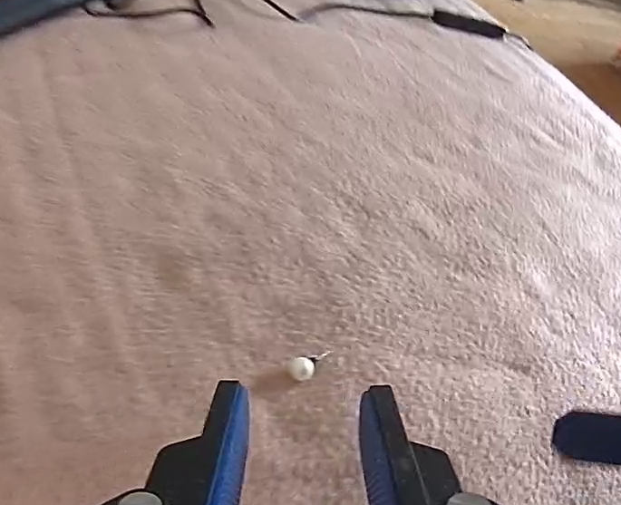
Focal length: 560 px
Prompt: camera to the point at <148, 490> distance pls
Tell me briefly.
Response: The point at <148, 490> has a depth from the camera of 8.2 centimeters.

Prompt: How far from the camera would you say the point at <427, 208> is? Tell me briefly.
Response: The camera sees the point at <427, 208> at a depth of 27.0 centimeters.

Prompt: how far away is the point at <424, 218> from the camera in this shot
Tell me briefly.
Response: The point at <424, 218> has a depth from the camera of 26.5 centimeters.

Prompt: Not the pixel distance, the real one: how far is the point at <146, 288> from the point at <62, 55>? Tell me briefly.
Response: The distance separating the point at <146, 288> and the point at <62, 55> is roughly 17.2 centimeters.

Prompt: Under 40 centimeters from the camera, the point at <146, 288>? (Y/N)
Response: Y

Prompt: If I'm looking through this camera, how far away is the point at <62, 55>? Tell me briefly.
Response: The camera sees the point at <62, 55> at a depth of 28.4 centimeters.

